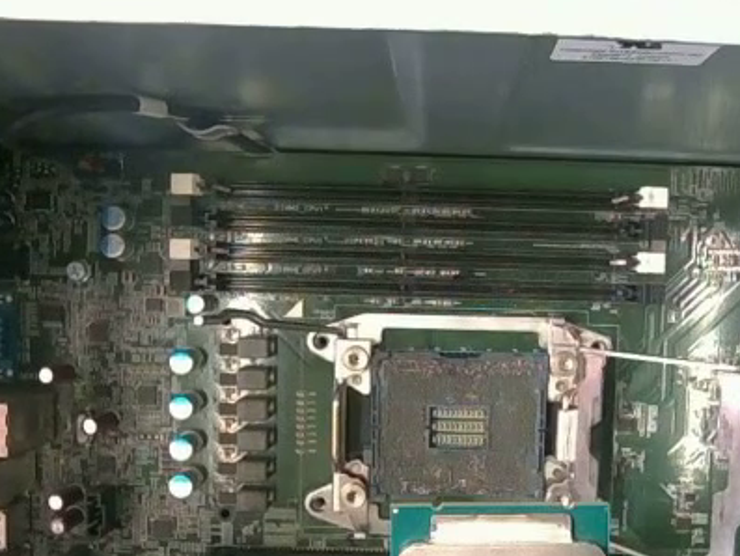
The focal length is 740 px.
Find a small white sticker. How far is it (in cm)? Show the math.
Pixel: (567, 53)
Edge pixels: (554, 48), (711, 55)
Size in the image = √((711 - 554)² + (55 - 48)²) = 157 px
True size ≈ 3.0 cm
Distance = focal length × true size / size in the image = 740 × 3.0 / 157 = 14.1 cm
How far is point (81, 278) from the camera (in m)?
0.247
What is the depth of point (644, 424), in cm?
25.6
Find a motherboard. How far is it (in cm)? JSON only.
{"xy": [286, 351], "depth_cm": 25.1}
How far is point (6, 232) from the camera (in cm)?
24.4
